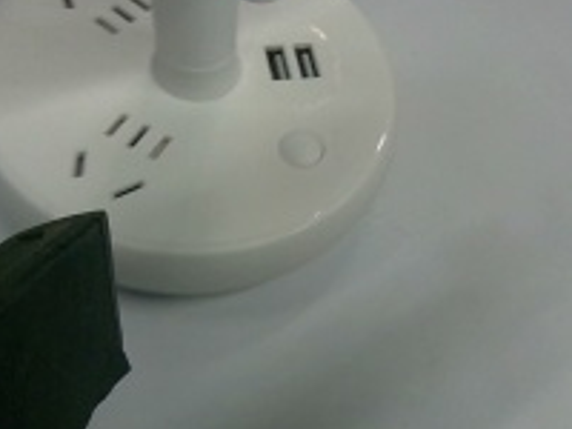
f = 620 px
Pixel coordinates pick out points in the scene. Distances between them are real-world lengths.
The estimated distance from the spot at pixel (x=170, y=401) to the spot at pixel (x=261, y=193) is 5.8 cm.
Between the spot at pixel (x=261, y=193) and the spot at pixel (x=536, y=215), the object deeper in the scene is the spot at pixel (x=536, y=215).
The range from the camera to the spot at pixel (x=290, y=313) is 17.8 cm.
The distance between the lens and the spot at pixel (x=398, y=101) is 21.8 cm.
